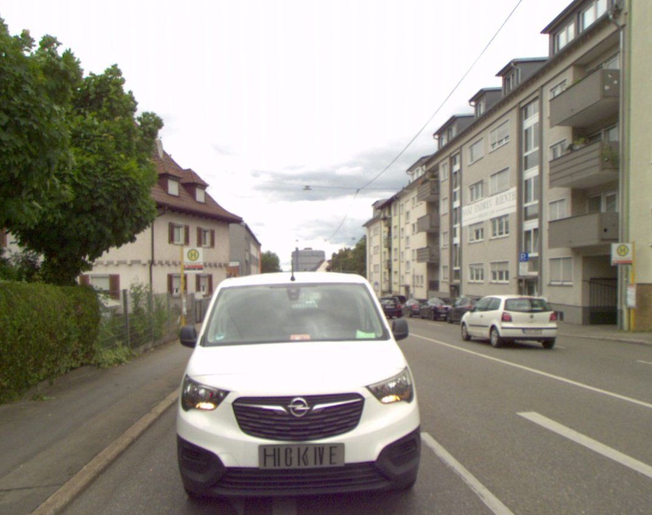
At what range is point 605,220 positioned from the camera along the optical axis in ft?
71.7

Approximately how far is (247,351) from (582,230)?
2070 centimetres

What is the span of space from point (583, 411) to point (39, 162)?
297 inches

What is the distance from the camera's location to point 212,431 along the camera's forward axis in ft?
11.2

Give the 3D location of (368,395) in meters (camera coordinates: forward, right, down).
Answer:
(3.65, 0.27, 0.93)

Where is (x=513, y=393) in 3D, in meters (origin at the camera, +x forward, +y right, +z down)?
(8.65, 2.93, 2.17)

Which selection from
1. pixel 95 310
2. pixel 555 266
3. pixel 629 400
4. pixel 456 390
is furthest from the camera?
pixel 555 266

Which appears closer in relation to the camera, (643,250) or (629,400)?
(629,400)

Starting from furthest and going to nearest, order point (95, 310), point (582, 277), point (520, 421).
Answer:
point (582, 277) > point (95, 310) > point (520, 421)

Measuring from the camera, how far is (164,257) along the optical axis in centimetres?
2983

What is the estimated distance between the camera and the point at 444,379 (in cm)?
1025

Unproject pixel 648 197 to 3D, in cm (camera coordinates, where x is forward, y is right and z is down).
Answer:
(2050, 1150, -208)

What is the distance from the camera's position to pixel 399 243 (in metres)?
64.4

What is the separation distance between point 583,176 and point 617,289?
5.53 m

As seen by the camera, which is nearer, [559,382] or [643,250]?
[559,382]

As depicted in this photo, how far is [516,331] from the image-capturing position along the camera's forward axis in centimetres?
1370

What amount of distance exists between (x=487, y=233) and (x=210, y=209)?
58.7 feet

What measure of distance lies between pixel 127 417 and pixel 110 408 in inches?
24.1

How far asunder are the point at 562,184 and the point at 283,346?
2294cm

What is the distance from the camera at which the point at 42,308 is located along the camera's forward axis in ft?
26.5

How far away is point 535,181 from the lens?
1182 inches

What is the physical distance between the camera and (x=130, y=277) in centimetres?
2879

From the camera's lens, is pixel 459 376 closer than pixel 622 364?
Yes
